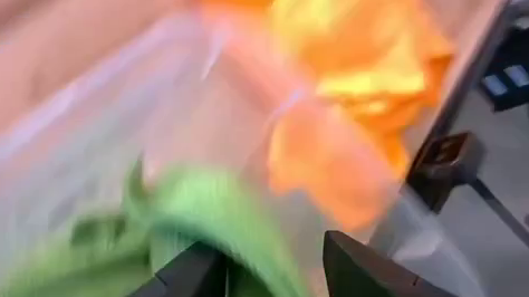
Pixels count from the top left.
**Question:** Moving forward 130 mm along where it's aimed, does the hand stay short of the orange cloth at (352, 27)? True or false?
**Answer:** true

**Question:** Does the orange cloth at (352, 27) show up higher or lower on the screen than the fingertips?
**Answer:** In the photo, the orange cloth at (352, 27) appears higher than the fingertips.

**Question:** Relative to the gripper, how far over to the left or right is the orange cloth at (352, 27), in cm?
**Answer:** From here, 7.7 cm right.

